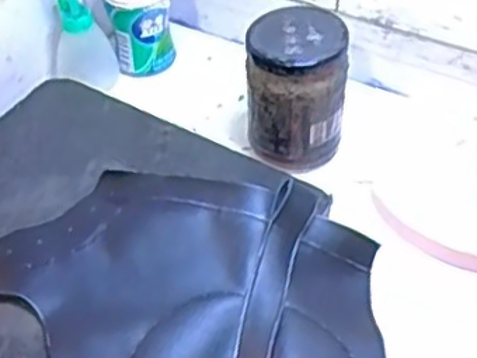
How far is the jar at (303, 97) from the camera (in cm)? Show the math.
Edge pixels: (298, 5), (298, 171)
Real size ≈ 11.4 cm
Apparent size = 171 − 5 = 166 px
Focal length ≈ 790 px
Depth = focal length × real size ÷ apparent size = 790 × 11.4 ÷ 166 = 54.3 cm
